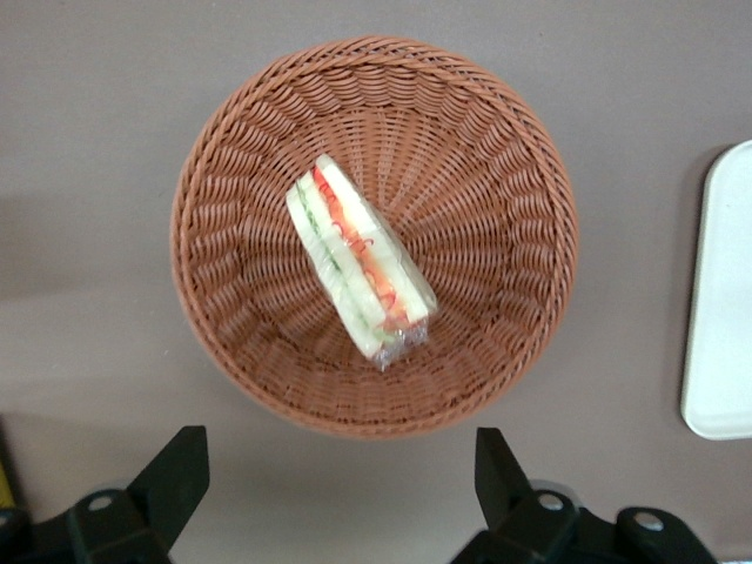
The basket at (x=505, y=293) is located 24.4 cm from the end effector's fingertips.
